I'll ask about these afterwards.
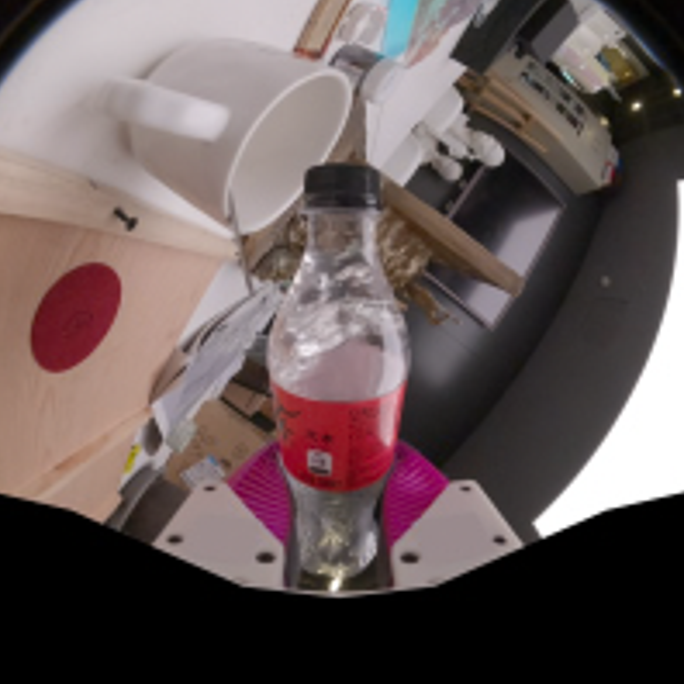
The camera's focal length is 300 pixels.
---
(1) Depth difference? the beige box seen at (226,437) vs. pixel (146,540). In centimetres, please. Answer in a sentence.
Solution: The beige box seen at (226,437) is 38.7 cm farther back.
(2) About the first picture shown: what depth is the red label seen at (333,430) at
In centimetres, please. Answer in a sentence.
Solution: That's 9.6 cm.
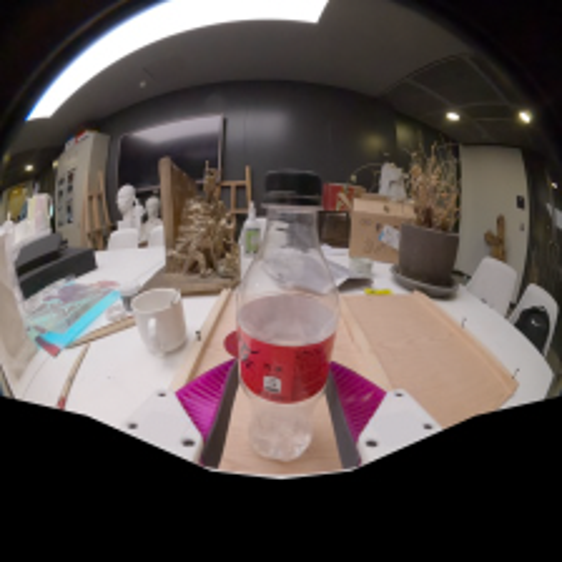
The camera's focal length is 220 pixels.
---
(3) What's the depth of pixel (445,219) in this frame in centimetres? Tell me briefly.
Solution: About 53.8 cm.
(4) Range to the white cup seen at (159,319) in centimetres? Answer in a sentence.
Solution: It's about 28.4 cm away.
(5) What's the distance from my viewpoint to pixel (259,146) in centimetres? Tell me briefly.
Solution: 220.5 cm from the camera.
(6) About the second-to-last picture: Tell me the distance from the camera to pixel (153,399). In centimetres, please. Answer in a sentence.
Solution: I'd estimate 36.7 cm.
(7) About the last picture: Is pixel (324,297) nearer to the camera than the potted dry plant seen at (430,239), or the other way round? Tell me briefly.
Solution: Going with pixel (324,297).
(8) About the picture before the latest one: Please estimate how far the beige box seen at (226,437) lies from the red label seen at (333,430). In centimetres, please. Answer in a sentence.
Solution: I get 83.0 cm.
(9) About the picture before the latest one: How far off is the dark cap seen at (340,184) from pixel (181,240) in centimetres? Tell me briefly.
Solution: Estimated: 16.8 cm.
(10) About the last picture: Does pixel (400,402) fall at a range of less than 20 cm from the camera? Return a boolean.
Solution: true
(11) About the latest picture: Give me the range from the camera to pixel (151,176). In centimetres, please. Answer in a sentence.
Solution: I'd say 207.3 cm.
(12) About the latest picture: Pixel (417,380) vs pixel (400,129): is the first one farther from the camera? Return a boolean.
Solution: false
